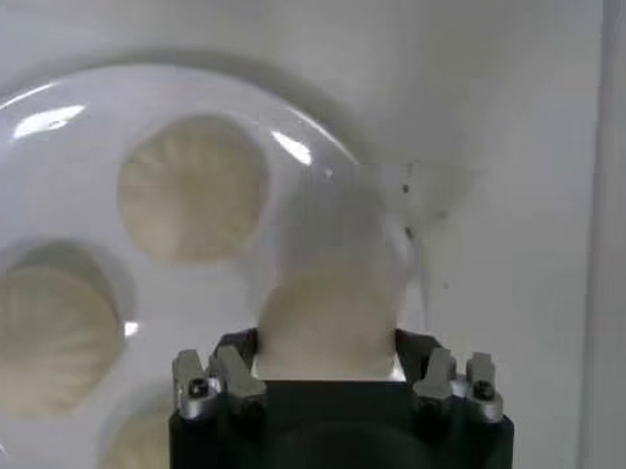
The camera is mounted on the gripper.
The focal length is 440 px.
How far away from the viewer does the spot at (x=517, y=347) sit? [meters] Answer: 0.316 meters
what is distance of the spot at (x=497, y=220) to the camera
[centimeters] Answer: 31.1 centimeters
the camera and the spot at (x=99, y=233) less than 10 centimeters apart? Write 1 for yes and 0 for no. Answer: 0
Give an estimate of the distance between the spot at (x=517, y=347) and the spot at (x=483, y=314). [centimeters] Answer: 3.8 centimeters
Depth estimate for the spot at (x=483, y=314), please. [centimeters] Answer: 31.0 centimeters
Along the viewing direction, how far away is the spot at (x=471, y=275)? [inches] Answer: 12.1 inches
